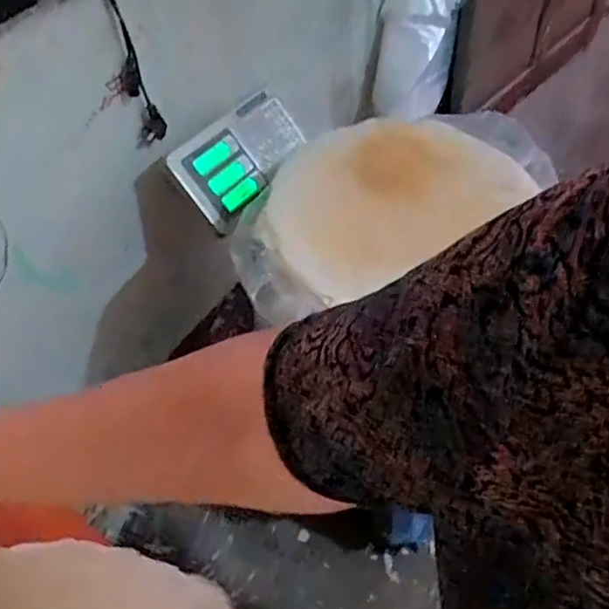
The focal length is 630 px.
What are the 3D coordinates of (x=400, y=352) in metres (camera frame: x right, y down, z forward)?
(0.036, 0.018, 0.240)

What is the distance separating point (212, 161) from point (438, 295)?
72.5cm

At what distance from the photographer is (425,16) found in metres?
1.095

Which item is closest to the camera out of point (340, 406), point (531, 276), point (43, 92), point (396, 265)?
point (531, 276)

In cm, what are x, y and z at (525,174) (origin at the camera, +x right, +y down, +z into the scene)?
(30.9, -18.2, 86.4)

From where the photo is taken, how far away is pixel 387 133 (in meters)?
0.856

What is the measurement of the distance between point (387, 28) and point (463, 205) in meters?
0.465

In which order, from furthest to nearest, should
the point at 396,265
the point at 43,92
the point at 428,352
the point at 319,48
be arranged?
the point at 319,48 > the point at 396,265 > the point at 43,92 > the point at 428,352

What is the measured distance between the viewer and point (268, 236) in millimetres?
796

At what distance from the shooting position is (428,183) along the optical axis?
0.837 m

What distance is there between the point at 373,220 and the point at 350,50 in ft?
1.486

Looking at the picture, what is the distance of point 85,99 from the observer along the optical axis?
29.56 inches

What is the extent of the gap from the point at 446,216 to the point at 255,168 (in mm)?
304

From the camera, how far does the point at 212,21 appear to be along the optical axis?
869mm

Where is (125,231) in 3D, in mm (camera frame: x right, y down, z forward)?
(-275, -112, 956)

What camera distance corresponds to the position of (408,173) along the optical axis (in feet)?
2.725

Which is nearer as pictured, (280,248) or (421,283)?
(421,283)

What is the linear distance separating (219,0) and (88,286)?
0.460 m

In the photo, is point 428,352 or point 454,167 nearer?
point 428,352

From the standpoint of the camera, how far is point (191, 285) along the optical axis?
3.476ft

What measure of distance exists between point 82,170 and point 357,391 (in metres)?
0.699

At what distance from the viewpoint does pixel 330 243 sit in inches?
30.75

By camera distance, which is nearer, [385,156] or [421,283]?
[421,283]
